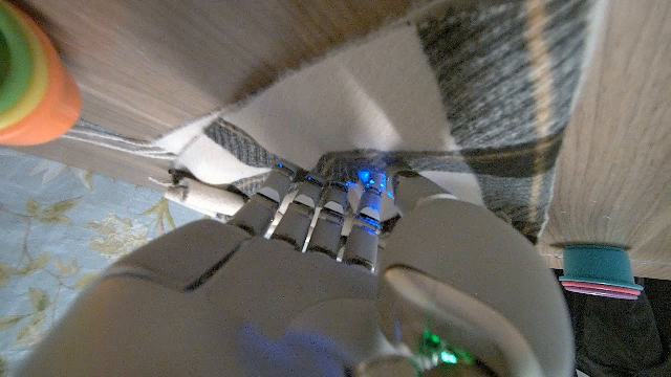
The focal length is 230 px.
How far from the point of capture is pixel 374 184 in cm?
12.6

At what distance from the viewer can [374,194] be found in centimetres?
12.5
